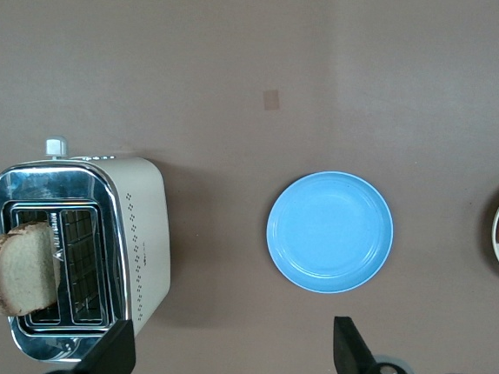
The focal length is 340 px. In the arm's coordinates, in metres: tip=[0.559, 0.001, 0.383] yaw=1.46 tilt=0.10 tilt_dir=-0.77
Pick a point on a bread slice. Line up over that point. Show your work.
Bread slice: pixel (20, 266)
Spot straight below the gripper: (265, 197)
Offset right in the picture ≈ -0.263 m
Offset up in the picture ≈ -0.041 m
Picture right, in the arm's axes = (cos(yaw), sin(yaw)) = (cos(1.46), sin(1.46)) = (0.111, 0.994)
Picture up, in the arm's axes = (-sin(yaw), cos(yaw)) = (-0.994, 0.111)
Move = offset right * picture right + offset up * picture up = -0.263 * (0.111, 0.994) + (-0.041) * (-0.994, 0.111) = (0.012, -0.266) m
New position = tip + move = (0.559, 0.001) + (0.012, -0.266) = (0.571, -0.265) m
Distance to move = sqrt(0.012^2 + (-0.266)^2) = 0.266 m
Lined up to begin with (within 0.02 m)? 0.266 >= 0.02, so no
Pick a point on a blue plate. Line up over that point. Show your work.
Blue plate: pixel (330, 227)
Spot straight below the gripper: (265, 197)
Offset right in the picture ≈ 0.105 m
Offset up in the picture ≈ -0.050 m
Picture right, in the arm's axes = (cos(yaw), sin(yaw)) = (cos(1.46), sin(1.46)) = (0.111, 0.994)
Picture up, in the arm's axes = (-sin(yaw), cos(yaw)) = (-0.994, 0.111)
Move = offset right * picture right + offset up * picture up = 0.105 * (0.111, 0.994) + (-0.050) * (-0.994, 0.111) = (0.061, 0.099) m
New position = tip + move = (0.559, 0.001) + (0.061, 0.099) = (0.620, 0.100) m
Distance to move = sqrt(0.061^2 + 0.099^2) = 0.116 m
Lined up to begin with (within 0.02 m)? 0.116 >= 0.02, so no
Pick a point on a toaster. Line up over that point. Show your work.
Toaster: pixel (101, 203)
Spot straight below the gripper: (265, 197)
Offset right in the picture ≈ -0.178 m
Offset up in the picture ≈ 0.024 m
Picture right, in the arm's axes = (cos(yaw), sin(yaw)) = (cos(1.46), sin(1.46)) = (0.111, 0.994)
Picture up, in the arm's axes = (-sin(yaw), cos(yaw)) = (-0.994, 0.111)
Move = offset right * picture right + offset up * picture up = -0.178 * (0.111, 0.994) + 0.024 * (-0.994, 0.111) = (-0.044, -0.174) m
New position = tip + move = (0.559, 0.001) + (-0.044, -0.174) = (0.515, -0.173) m
Distance to move = sqrt((-0.044)^2 + (-0.174)^2) = 0.179 m
Lined up to begin with (within 0.02 m)? 0.179 >= 0.02, so no
